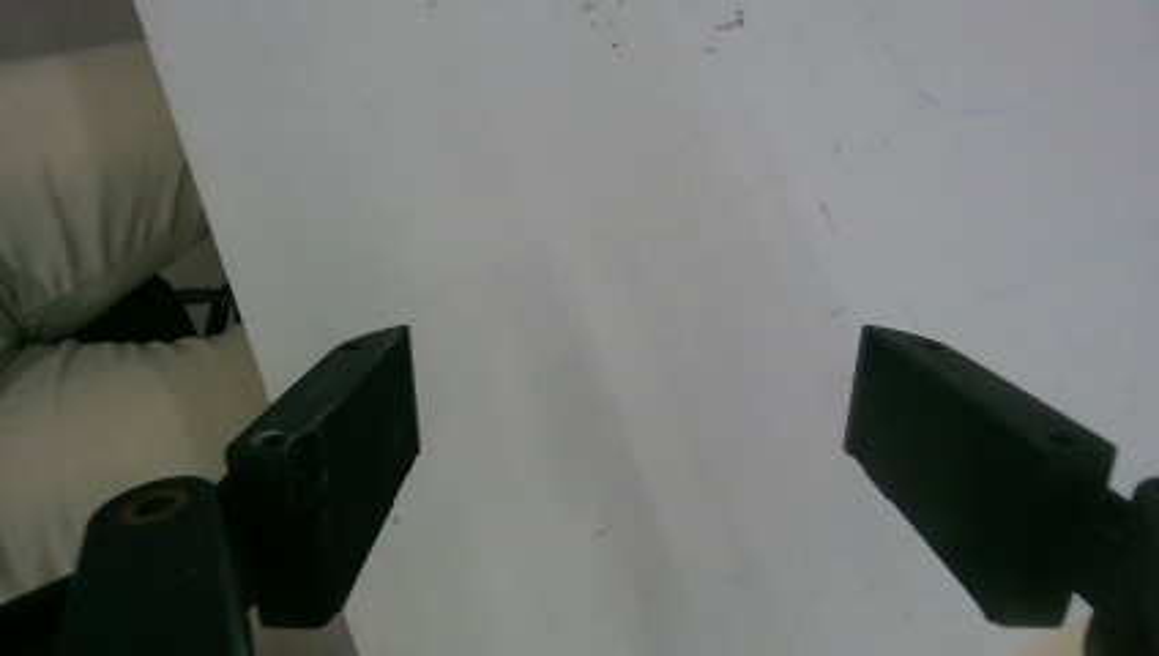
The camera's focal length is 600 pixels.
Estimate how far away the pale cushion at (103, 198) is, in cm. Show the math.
Physical span ≈ 18.4 cm
Opposite edges: (103, 47), (103, 307)
Span in pixels = 307 - 47 = 260 px
Distance from the camera = focal length × physical span / span in pixels = 600 × 18.4 / 260 = 42.5 cm
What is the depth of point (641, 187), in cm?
24.8
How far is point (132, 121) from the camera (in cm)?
40.0
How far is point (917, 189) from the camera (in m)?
0.250
